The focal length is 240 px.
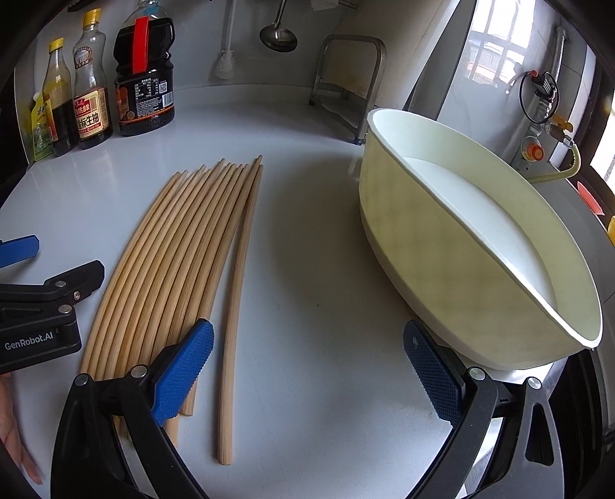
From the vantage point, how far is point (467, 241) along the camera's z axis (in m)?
0.077

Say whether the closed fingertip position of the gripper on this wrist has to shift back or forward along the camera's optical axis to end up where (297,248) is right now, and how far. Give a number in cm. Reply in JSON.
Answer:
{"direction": "forward", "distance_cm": 3.5}

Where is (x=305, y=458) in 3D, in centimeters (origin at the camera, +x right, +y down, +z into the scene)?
(-0.1, 9.3, 8.4)

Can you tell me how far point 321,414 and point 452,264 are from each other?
0.094 m

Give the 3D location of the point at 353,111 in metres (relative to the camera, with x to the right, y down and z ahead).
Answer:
(0.082, -0.277, 0.367)

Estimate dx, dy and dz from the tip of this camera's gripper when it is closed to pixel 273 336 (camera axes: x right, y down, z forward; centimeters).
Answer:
(-2.0, 0.4, -0.7)

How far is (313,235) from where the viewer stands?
0.175 meters

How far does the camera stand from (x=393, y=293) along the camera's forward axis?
6.05 inches

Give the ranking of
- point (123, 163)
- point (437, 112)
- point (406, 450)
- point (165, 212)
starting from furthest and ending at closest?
point (437, 112)
point (123, 163)
point (165, 212)
point (406, 450)

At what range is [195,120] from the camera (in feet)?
0.981

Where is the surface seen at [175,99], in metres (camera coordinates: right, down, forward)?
(-0.259, -0.316, 0.325)

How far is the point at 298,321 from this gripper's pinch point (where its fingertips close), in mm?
8

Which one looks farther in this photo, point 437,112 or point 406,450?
point 437,112

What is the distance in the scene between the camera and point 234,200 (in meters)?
0.181

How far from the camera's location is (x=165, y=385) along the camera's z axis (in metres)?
0.063

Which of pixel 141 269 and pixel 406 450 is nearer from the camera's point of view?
pixel 406 450

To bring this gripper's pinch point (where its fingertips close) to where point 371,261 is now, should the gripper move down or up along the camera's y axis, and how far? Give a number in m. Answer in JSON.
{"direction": "up", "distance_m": 0.037}

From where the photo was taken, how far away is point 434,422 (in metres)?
0.100

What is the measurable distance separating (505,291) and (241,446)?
134 mm

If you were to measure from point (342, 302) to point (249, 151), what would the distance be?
20.2 cm

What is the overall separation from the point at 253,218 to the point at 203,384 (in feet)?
0.403

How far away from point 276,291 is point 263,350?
3.7 centimetres

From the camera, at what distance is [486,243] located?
0.232 feet

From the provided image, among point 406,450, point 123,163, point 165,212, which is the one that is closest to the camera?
point 406,450

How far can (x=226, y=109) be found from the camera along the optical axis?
0.346 meters

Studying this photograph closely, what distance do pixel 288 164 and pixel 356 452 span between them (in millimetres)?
251
